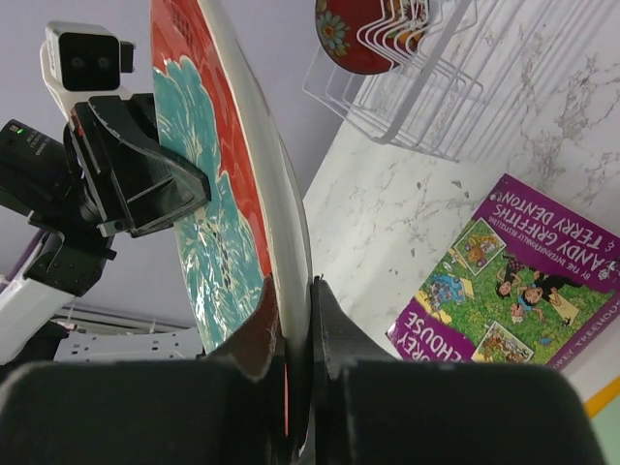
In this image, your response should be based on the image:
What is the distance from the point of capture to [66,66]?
0.266 metres

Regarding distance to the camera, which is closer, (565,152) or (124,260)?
(565,152)

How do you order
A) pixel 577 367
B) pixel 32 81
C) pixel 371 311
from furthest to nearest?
1. pixel 32 81
2. pixel 371 311
3. pixel 577 367

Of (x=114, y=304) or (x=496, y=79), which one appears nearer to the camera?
(x=496, y=79)

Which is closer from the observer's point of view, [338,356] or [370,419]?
[370,419]

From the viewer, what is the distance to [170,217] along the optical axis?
9.42 inches

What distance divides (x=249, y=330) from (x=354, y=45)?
1.789ft

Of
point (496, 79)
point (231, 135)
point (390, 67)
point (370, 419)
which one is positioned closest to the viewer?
point (370, 419)

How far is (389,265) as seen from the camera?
471mm

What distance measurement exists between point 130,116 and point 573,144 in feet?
1.123

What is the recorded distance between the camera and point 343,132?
68.7 cm

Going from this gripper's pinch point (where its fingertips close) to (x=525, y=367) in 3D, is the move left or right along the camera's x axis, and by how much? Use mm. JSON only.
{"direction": "right", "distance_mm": 22}

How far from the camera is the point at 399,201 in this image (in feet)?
1.601

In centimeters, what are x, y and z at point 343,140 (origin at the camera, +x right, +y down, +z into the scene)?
(6.3, -16.5, 67.8)

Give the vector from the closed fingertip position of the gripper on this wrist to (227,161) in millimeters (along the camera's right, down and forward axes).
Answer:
(-38, -56, 36)

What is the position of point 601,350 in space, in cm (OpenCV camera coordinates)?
(19.6, 7.8, 25.1)

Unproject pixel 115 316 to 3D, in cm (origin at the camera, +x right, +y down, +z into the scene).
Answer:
(-44.1, 19.0, 86.2)

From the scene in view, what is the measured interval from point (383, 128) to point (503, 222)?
11.88 inches

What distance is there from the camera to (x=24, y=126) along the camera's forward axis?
0.999 ft

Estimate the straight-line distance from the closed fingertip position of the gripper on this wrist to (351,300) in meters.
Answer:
0.386

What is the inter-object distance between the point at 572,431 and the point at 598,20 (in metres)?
0.412

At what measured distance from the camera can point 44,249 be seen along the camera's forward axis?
0.362 m

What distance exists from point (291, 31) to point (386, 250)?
0.426 metres

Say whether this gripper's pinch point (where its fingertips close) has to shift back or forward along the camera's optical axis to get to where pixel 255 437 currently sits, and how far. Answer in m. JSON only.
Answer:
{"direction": "back", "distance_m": 0.097}

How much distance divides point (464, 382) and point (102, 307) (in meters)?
0.955

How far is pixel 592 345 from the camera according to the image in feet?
0.839

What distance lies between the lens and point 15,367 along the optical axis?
18.75 inches
